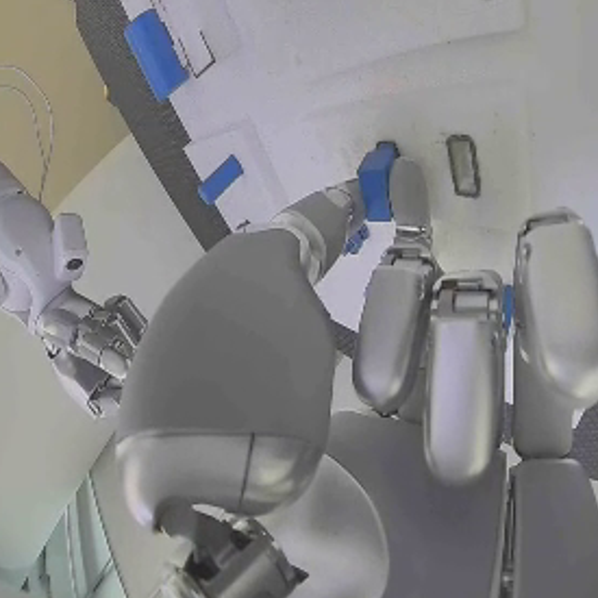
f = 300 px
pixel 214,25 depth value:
139 millimetres
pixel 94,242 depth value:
1228 millimetres
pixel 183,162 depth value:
413 millimetres
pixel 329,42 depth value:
102 millimetres
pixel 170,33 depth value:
178 millimetres
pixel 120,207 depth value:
1277 millimetres
